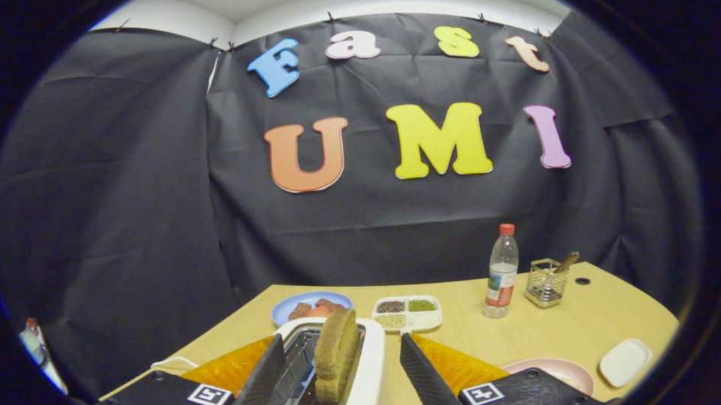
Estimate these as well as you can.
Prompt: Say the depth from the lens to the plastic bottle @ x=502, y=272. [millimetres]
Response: approx. 415 mm

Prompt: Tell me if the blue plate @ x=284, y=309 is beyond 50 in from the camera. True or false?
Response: false

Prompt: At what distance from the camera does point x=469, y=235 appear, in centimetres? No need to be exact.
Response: approx. 79 cm

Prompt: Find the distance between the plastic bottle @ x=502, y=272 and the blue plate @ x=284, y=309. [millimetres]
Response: approx. 534 mm

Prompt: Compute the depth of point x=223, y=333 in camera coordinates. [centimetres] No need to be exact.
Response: approx. 44 cm

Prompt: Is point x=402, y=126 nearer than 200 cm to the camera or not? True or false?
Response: true

